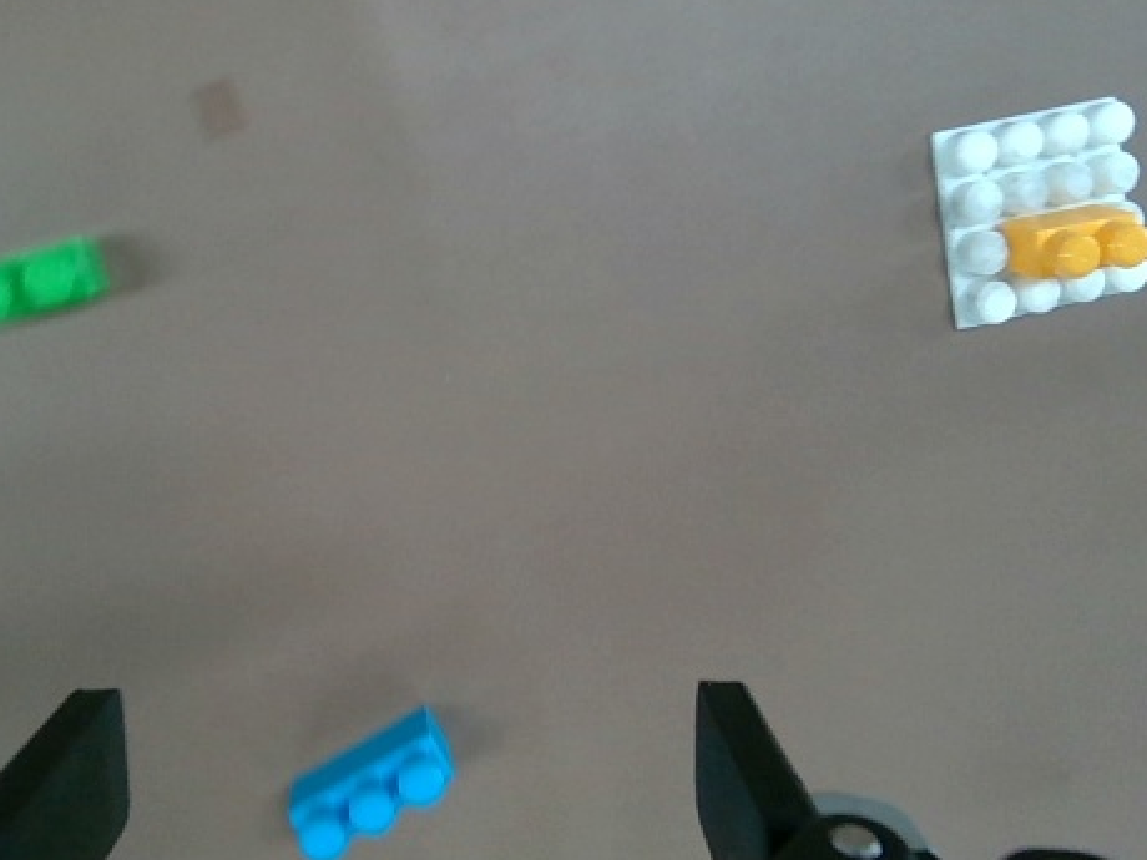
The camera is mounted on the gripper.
Someone faces the lens and wants the green brick located at 26,282. Starting from the yellow block located at 1075,248, which way should they reach, their left or right? Format: JSON
Answer: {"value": "right"}
To correct an aim that landed on the yellow block located at 1075,248 when the blue brick located at 372,788 was the target, which way in the image should it move, right or left? Format: JSON
Answer: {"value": "left"}
Suppose the robot picks up the blue brick located at 372,788, then the green brick located at 26,282. Which way does its hand move between the picks, left or right? Format: JSON
Answer: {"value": "left"}
Which of the yellow block located at 1075,248 or the blue brick located at 372,788 survives longer if the picture is cropped upward from its bottom? Format: JSON
Answer: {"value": "the yellow block"}
